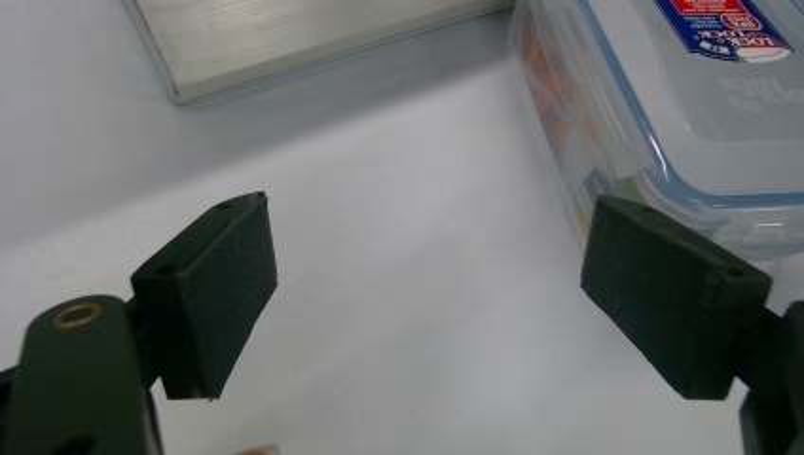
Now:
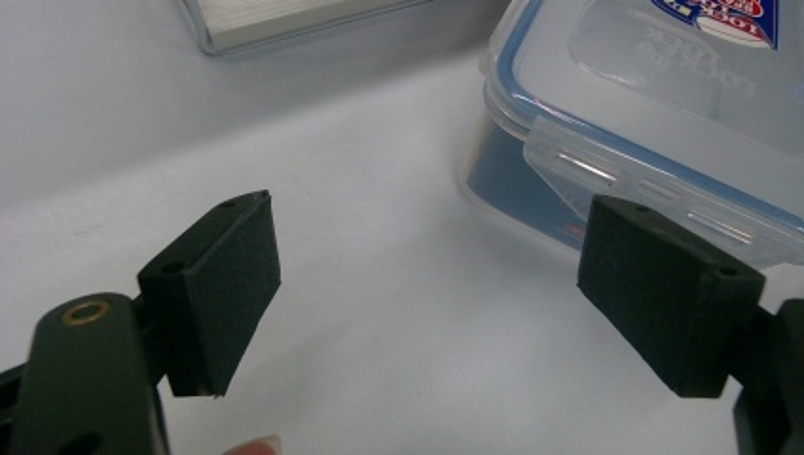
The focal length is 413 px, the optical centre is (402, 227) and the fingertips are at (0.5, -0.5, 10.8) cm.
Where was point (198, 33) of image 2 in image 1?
[166, 86]
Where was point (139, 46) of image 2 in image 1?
[114, 100]
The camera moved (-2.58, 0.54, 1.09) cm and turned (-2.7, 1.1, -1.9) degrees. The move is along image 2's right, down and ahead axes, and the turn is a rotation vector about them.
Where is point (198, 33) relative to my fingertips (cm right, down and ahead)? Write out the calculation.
In image 1: (166, 86)
Lens distortion: small
With the camera's turn undone = (166, 86) rotated by (2.7, -1.1, 1.9) degrees = (156, 54)
Parallax in x = 156 - 198 = -42 px
Pixels from centre = 156 - 402 = -246 px
Depth = (focal length × move right - pixels from centre × move ahead) / parallax = (413 × (-2.58) - (-246) × 1.09) / (-42) = (-1065.54 - (-268.14)) / (-42) = -797.4 / (-42) = 19.0 cm
Right of the camera = (x - centre x) × depth / focal length = (198 - 402) × 19.0 / 413 = -9.4 cm
Down from the camera = (y - centre y) × depth / focal length = (33 - 227) × 19.0 / 413 = -8.9 cm
From the fingertips = (right, down, depth) - fingertips = (-9.4, -8.9, 19.0) - (0.5, -0.5, 10.8) = (-9.9, -8.4, 8.2) cm
Is that point where the fingertips would close? no
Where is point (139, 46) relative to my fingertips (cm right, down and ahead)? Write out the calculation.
In image 1: (114, 100)
Lens distortion: small
With the camera's turn undone = (114, 100) rotated by (2.7, -1.1, 1.9) degrees = (102, 66)
Parallax in x = 102 - 139 = -37 px
Pixels from centre = 102 - 402 = -300 px
Depth = (focal length × move right - pixels from centre × move ahead) / parallax = (413 × (-2.58) - (-300) × 1.09) / (-37) = (-1065.54 - (-327)) / (-37) = -738.54 / (-37) = 20.0 cm
Right of the camera = (x - centre x) × depth / focal length = (139 - 402) × 20.0 / 413 = -12.7 cm
Down from the camera = (y - centre y) × depth / focal length = (46 - 227) × 20.0 / 413 = -8.8 cm
From the fingertips = (right, down, depth) - fingertips = (-12.7, -8.8, 20.0) - (0.5, -0.5, 10.8) = (-13.2, -8.3, 9.2) cm
Is that point where the fingertips would close? no
